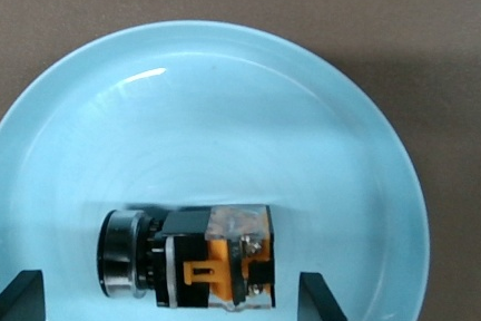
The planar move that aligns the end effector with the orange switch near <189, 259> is 7 millimeters right and 17 millimeters up.
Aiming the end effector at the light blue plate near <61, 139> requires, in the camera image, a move up.
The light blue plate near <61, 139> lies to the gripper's left.
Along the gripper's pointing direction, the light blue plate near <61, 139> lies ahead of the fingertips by 23 millimeters.
